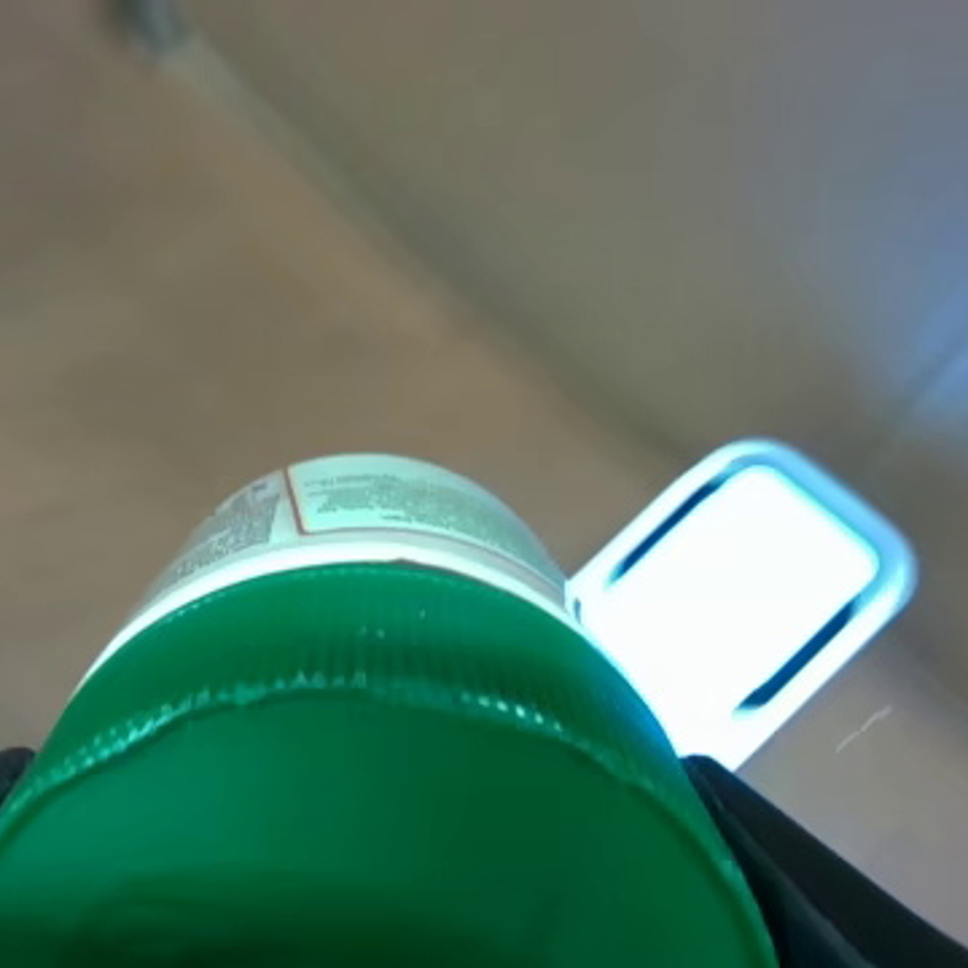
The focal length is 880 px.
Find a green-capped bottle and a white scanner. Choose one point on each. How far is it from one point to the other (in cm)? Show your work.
Green-capped bottle: pixel (367, 705), depth ≈ 6.8 cm
White scanner: pixel (751, 576), depth ≈ 32.5 cm
Gap in the image plane ≈ 14.1 cm
Depth gap = 32.5 - 6.8 = 25.7 cm
Distance = √(gap in the image plane² + depth gap²) = √(14.1² + 25.7²) = 29.3 cm
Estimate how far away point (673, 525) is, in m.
0.341
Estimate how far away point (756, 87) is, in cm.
30.2
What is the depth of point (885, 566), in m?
0.326
